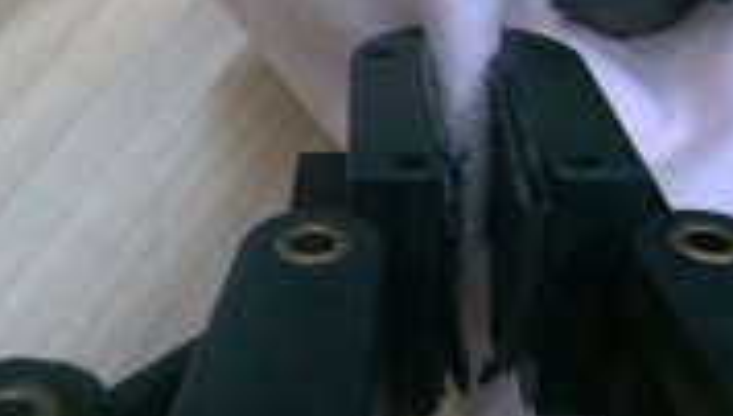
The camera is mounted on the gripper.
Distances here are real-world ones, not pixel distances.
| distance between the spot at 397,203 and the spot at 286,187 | 6.6 centimetres |
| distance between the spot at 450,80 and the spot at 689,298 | 3.9 centimetres |
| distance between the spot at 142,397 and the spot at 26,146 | 8.3 centimetres |
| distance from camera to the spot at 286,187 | 13.9 centimetres |
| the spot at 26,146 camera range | 13.8 centimetres |
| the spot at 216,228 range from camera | 13.5 centimetres |
